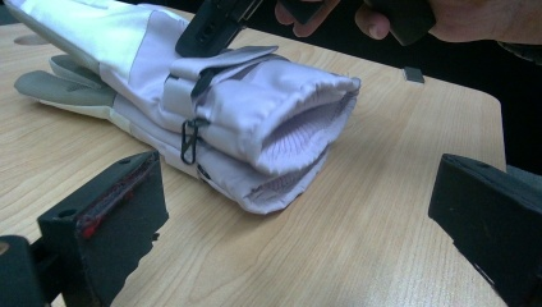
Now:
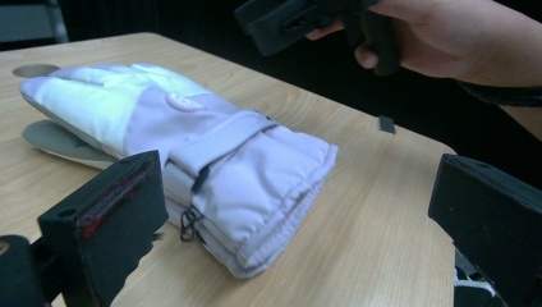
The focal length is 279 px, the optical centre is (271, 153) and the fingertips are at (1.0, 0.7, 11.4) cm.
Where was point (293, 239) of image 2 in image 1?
[312, 183]
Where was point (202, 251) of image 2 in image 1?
[208, 190]
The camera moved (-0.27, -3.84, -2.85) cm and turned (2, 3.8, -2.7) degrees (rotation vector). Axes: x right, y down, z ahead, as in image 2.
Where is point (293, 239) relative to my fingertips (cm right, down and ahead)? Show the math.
Match in image 1: (312, 183)
Lens distortion: small
Without the rotation = (312, 183) rotated by (-2, -3.8, 2.7) degrees = (292, 194)
Shift in y = 194 − 239 = -45 px
Pixels from centre = 194 − 153 = 41 px
Depth = (focal length × move down − pixels from centre × move ahead) ÷ shift = (279 × (-3.84) − 41 × (-2.85)) ÷ (-45) = (-1071.36 − (-116.85)) ÷ (-45) = -954.51 ÷ (-45) = 21.2 cm
Right of the camera = (x − centre x) × depth ÷ focal length = (293 − 271) × 21.2 ÷ 279 = 1.7 cm
Down from the camera = (y − centre y) × depth ÷ focal length = (239 − 153) × 21.2 ÷ 279 = 6.5 cm
Offset = (right, down, depth) − fingertips = (1.7, 6.5, 21.2) − (1.0, 0.7, 11.4) = (0.7, 5.8, 9.8) cm
Would closing now pinch that exact spot? no
